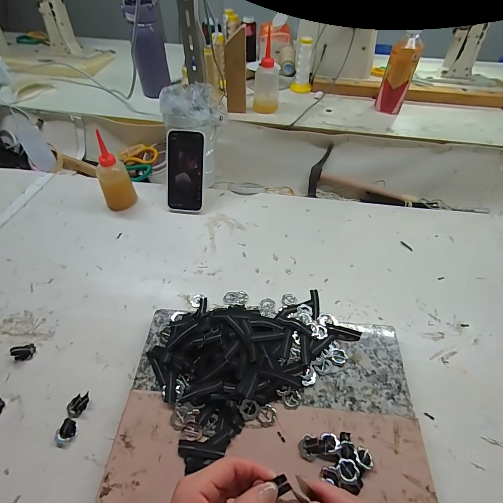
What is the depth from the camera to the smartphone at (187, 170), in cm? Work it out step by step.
Opposite edges: (185, 130), (185, 212)
Physical size across the view: about 17.6 cm
Apparent size = 212 - 130 = 82 px
Focal length: about 310 px
Distance = focal length * physical size / apparent size = 310 * 17.6 / 82 = 66.5 cm
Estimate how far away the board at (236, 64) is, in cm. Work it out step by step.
Opposite edges: (240, 25), (240, 113)
Physical size across the view: about 20.1 cm
Apparent size = 113 - 25 = 88 px
Distance = focal length * physical size / apparent size = 310 * 20.1 / 88 = 70.8 cm
